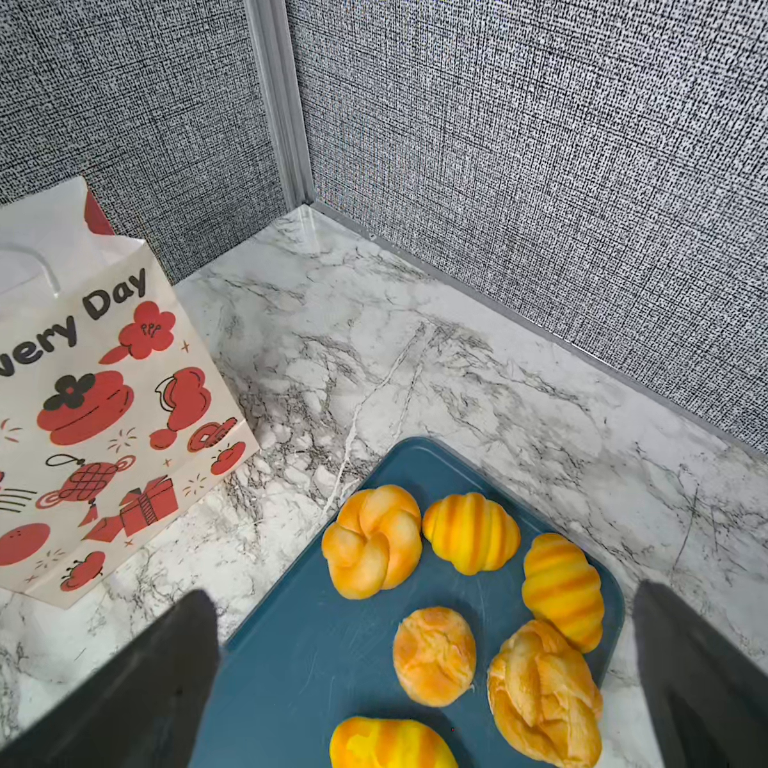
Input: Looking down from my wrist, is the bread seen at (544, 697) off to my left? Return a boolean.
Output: False
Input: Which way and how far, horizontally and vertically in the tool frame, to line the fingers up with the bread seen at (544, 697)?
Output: 9.1 centimetres right and 26.6 centimetres down
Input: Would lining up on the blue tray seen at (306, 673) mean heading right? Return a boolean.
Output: False
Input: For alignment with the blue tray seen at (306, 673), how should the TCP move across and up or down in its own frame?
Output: 10.2 centimetres left and 28.7 centimetres down
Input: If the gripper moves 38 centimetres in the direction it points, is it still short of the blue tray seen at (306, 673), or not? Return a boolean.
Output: False
